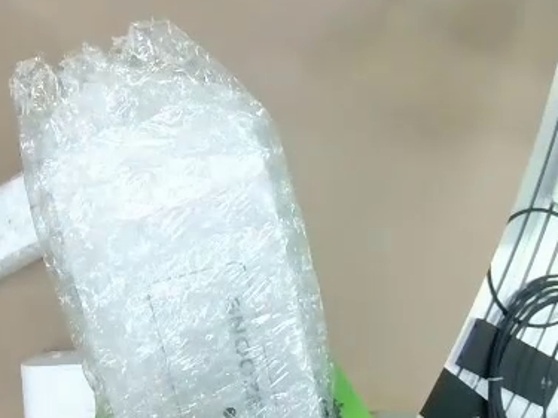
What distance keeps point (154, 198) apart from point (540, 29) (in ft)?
1.693

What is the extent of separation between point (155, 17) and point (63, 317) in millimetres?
273

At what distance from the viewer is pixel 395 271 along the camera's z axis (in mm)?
451

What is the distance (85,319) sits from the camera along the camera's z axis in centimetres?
10.2

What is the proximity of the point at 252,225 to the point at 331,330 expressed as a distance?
0.354 m

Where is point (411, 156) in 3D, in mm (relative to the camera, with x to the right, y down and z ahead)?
(116, -45, 460)

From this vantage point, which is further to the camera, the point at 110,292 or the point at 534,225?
the point at 534,225

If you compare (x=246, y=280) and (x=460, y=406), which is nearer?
(x=246, y=280)

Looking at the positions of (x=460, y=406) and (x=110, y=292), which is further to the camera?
(x=460, y=406)

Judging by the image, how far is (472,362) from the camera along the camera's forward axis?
1.938 ft

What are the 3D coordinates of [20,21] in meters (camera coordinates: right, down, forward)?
(-0.231, -0.175, 0.431)

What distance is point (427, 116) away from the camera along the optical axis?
0.464 meters

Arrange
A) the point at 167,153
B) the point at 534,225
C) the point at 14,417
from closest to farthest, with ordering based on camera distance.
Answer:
the point at 167,153
the point at 14,417
the point at 534,225

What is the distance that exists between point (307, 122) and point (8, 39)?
280 mm

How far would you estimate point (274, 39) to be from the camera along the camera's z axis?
454 mm

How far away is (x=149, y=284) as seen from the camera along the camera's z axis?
0.337ft

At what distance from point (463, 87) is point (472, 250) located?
0.484ft

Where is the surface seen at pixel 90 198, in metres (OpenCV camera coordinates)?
(-0.037, -0.002, 0.100)

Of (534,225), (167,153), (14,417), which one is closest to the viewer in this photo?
(167,153)

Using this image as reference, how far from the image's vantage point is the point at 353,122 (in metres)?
0.456

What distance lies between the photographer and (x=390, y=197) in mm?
455

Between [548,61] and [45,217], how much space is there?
0.520 m

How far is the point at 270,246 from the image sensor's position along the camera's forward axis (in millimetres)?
107
